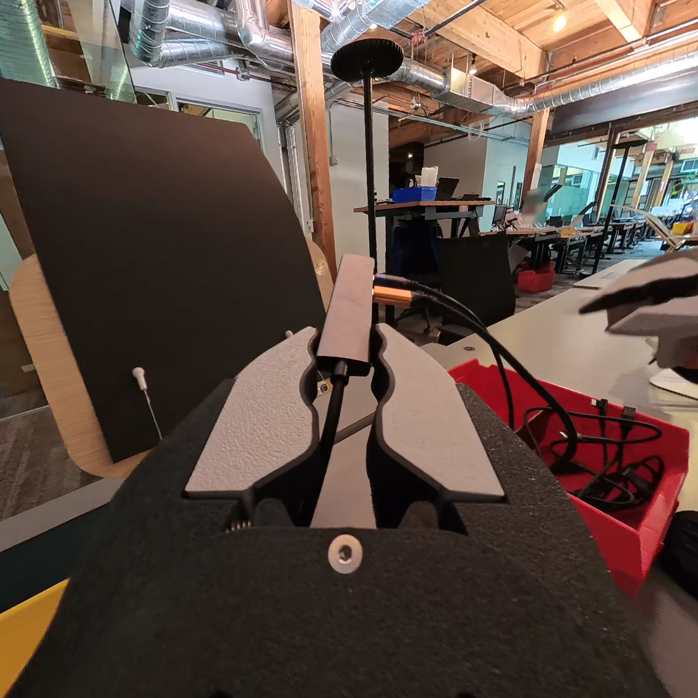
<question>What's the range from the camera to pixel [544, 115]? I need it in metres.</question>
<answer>4.994 metres</answer>
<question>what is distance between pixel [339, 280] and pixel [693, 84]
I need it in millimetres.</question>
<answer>6919 millimetres</answer>
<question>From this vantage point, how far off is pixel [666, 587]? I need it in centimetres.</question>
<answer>29.2 centimetres</answer>
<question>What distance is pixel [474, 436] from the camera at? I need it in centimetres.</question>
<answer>7.6 centimetres</answer>
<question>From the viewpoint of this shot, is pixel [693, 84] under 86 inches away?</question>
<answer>no</answer>
